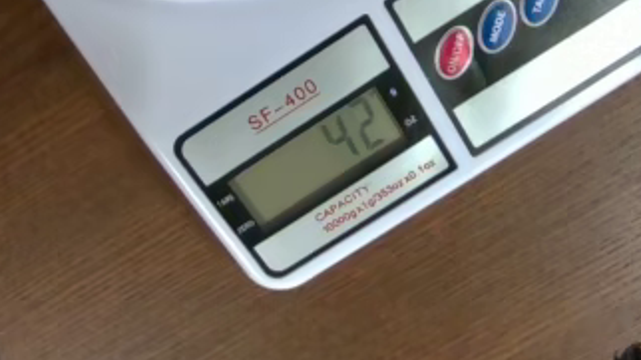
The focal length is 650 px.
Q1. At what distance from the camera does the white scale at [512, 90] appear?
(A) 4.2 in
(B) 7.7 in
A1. B

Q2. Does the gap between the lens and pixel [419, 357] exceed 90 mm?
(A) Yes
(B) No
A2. A

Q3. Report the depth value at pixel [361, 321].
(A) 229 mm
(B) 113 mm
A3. A

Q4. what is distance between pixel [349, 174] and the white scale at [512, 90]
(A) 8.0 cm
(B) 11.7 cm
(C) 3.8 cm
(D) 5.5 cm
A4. D

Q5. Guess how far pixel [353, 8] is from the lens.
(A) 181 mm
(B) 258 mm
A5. A

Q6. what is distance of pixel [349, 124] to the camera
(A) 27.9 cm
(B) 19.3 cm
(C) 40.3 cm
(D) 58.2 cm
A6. B

